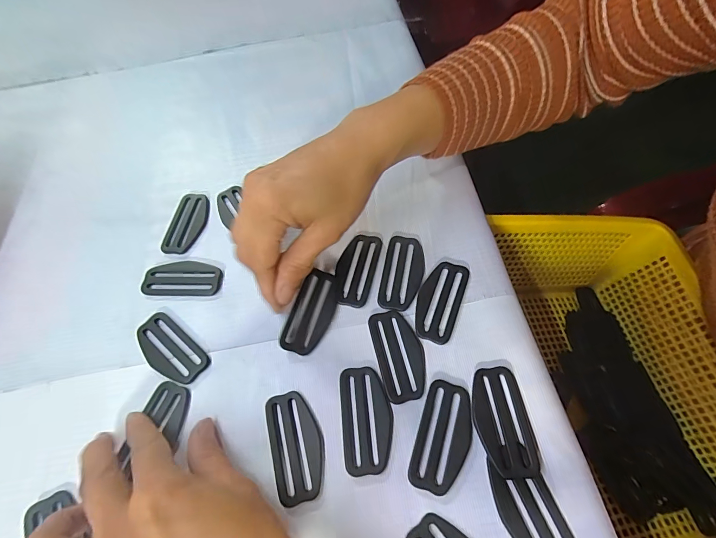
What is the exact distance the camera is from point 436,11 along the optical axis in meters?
1.005

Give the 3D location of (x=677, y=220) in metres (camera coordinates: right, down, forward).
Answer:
(0.391, -0.059, 0.440)

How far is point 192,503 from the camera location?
0.151 meters

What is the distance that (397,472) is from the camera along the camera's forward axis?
0.202 meters

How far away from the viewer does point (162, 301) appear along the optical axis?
0.265 m

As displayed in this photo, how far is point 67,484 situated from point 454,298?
10.36 inches

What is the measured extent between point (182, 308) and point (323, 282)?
0.342ft

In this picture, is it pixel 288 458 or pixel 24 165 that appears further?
pixel 24 165

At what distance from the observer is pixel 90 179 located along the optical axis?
13.35 inches

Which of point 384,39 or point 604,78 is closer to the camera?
point 604,78

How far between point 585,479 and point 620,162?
1.009 meters

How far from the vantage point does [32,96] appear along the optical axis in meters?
0.401

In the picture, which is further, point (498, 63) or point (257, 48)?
point (257, 48)

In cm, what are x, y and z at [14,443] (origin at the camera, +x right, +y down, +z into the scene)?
(-21.5, 10.9, 22.6)

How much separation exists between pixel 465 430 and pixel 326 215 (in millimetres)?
149

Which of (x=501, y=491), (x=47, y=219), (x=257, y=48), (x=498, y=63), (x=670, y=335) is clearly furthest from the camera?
(x=257, y=48)

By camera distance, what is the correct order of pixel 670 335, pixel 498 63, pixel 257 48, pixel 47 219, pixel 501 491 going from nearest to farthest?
pixel 501 491 → pixel 498 63 → pixel 47 219 → pixel 670 335 → pixel 257 48

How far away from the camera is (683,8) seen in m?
0.207

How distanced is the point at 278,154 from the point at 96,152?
18.3cm

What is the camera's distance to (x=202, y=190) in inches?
12.46

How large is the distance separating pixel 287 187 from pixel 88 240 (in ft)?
0.711

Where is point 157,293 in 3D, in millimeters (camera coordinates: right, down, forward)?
(-149, 18, 269)

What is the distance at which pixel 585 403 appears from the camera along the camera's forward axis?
14.14 inches
